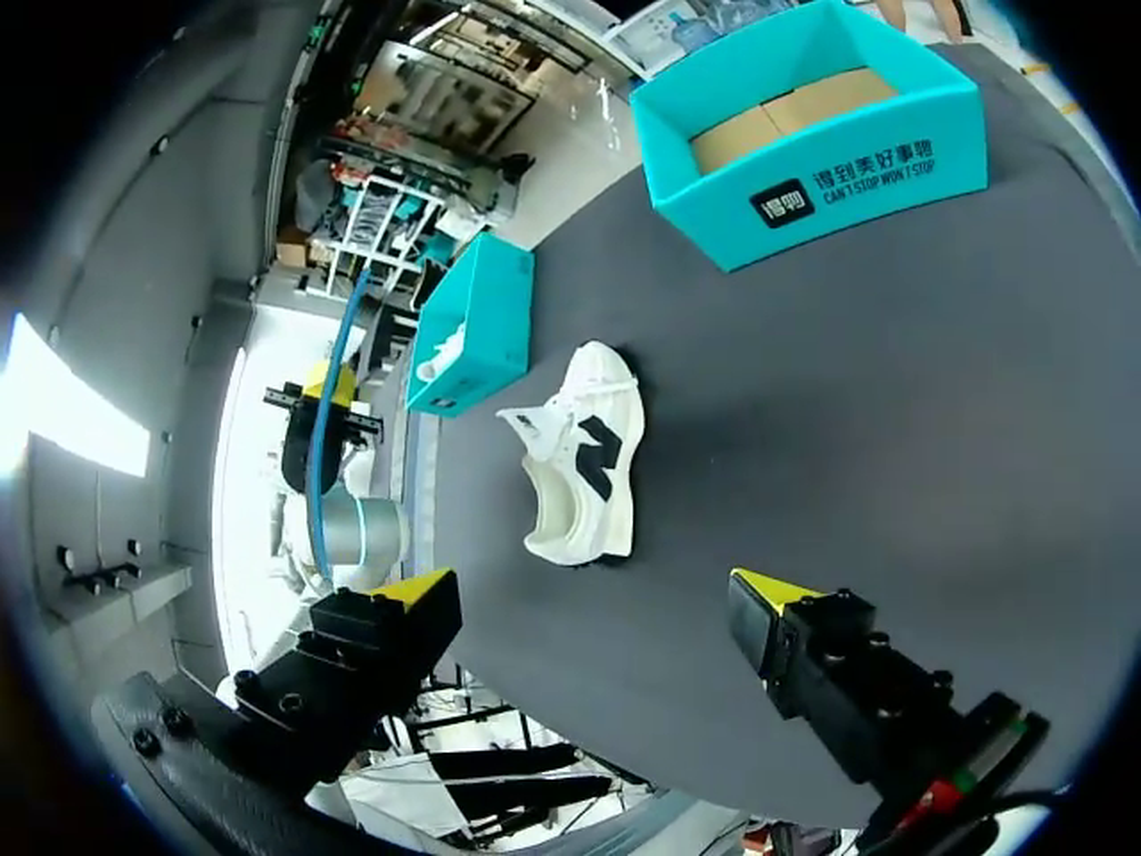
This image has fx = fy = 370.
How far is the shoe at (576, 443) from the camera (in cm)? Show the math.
Physical size ≈ 21.8 cm
Opposite edges: (564, 380), (600, 557)
Size in pixels = √((600 − 564)² + (557 − 380)²) = 181 px
Depth = focal length × physical size ÷ size in pixels = 370 × 21.8 ÷ 181 = 44.6 cm
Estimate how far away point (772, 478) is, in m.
0.33
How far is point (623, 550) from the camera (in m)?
0.45
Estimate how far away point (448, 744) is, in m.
2.63
